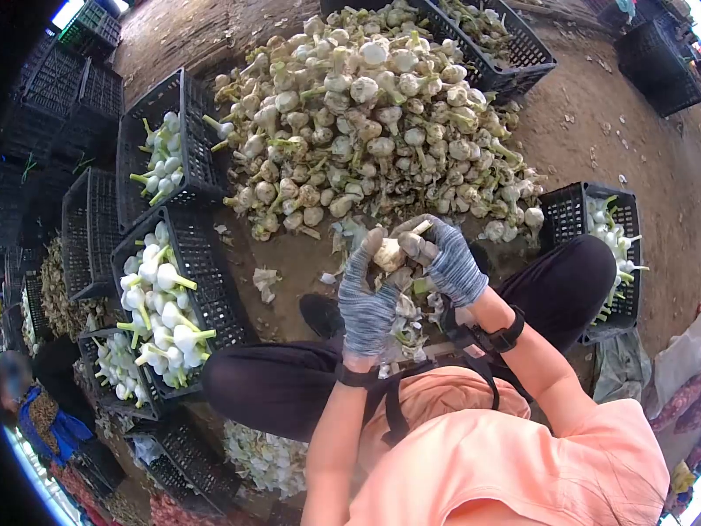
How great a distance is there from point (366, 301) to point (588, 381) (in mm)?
1129

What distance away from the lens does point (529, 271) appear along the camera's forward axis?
1.405ft

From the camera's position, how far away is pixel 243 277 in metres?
0.78

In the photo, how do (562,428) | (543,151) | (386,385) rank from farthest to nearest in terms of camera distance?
(543,151) → (386,385) → (562,428)

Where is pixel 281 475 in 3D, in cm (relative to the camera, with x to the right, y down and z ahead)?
(-26.2, 70.9, 68.1)

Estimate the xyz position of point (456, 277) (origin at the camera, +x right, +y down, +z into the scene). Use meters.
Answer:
(0.118, 0.017, 0.286)

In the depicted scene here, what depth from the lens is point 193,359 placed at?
555mm

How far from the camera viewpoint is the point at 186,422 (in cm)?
75.7

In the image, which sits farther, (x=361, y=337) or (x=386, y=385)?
(x=386, y=385)

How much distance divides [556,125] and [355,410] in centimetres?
117.8

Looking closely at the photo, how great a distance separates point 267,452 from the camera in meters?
0.70

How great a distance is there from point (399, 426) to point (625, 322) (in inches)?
35.37

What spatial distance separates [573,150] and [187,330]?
1.40m

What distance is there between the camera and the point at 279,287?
0.77m

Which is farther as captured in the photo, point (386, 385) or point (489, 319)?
point (386, 385)

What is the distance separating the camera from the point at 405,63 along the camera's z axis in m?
0.45

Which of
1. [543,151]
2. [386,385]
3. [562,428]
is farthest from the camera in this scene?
[543,151]

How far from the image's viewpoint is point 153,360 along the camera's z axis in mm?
553

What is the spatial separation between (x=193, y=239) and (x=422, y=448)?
716 mm

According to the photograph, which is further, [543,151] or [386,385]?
[543,151]

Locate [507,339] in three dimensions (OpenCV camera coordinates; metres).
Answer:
(0.197, 0.097, 0.289)

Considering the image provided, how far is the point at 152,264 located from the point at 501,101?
122.0 centimetres

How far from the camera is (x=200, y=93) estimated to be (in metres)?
0.68
